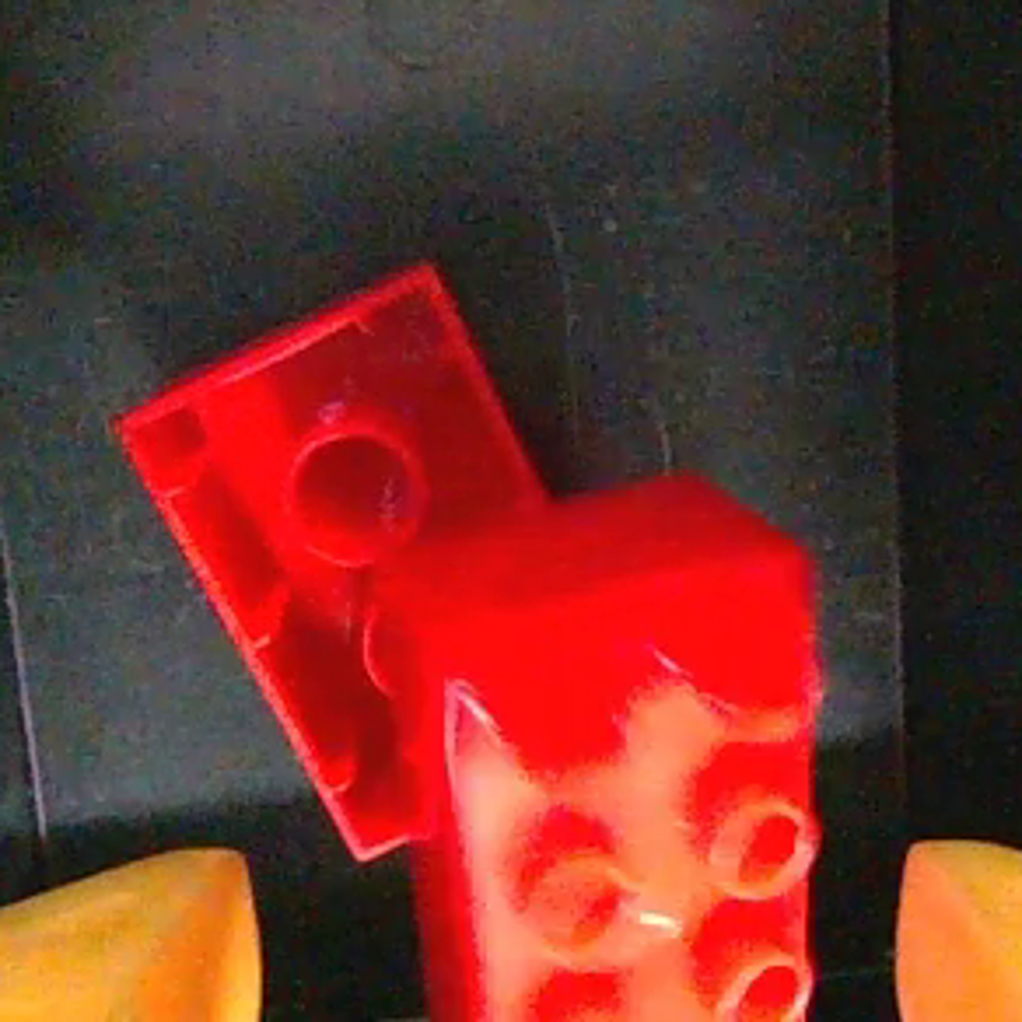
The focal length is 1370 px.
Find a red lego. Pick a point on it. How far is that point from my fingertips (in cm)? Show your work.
Where the fingertips would meet: at (580, 907), depth ≈ 9.4 cm
Red lego: at (351, 439), depth ≈ 12.1 cm
Ahead = object depth - fingertip depth = 12.1 - 9.4 = 2.7 cm
Right of the fingertips ≈ -2.0 cm
Down from the fingertips ≈ -3.2 cm
Straight-line distance = sqrt(ahead^2 + right^2 + down^2) = sqrt(2.7^2 + (-2.0)^2 + (-3.2)^2) = 4.6 cm
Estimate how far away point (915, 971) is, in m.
0.091
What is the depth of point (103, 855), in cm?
15.0
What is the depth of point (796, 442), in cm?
14.8
